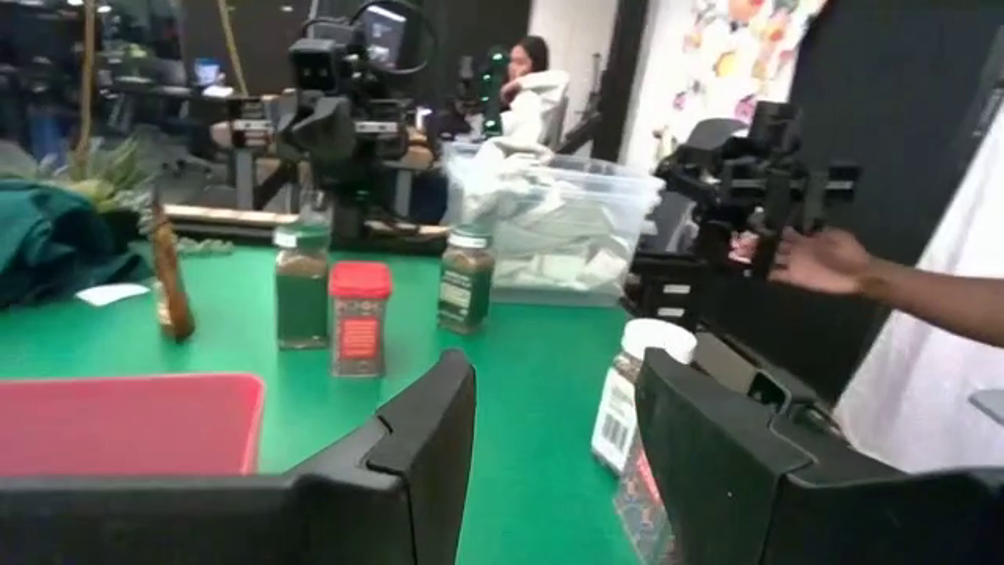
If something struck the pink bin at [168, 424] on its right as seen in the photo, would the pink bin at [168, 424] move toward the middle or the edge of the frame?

the edge

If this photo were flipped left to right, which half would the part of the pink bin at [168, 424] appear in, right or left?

right

